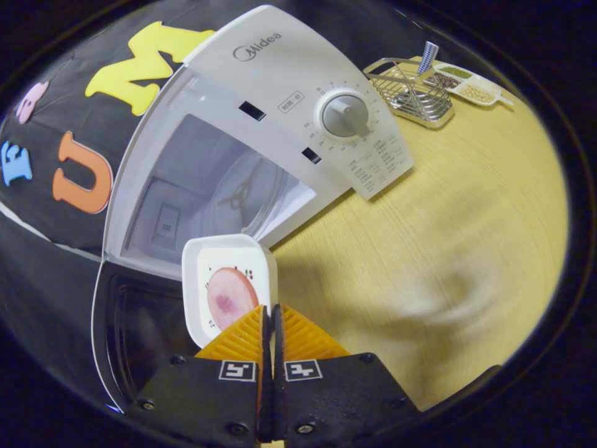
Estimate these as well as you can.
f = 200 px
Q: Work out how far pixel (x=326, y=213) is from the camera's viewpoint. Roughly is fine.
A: Looks like 278 millimetres.
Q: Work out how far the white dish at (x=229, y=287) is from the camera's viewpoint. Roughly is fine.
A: Looks like 175 millimetres.
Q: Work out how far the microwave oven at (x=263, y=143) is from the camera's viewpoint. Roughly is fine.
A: Looks like 160 millimetres.
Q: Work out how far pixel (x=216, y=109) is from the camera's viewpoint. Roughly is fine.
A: Looks like 116 millimetres.
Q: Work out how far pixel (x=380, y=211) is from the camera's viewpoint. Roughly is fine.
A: Looks like 224 millimetres.
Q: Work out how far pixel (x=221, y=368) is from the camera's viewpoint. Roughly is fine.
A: Looks like 54 millimetres.
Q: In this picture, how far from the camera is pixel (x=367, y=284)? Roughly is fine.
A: Roughly 202 millimetres from the viewpoint.
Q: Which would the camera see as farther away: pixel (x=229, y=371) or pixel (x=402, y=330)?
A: Pixel (x=402, y=330) lies farther out.
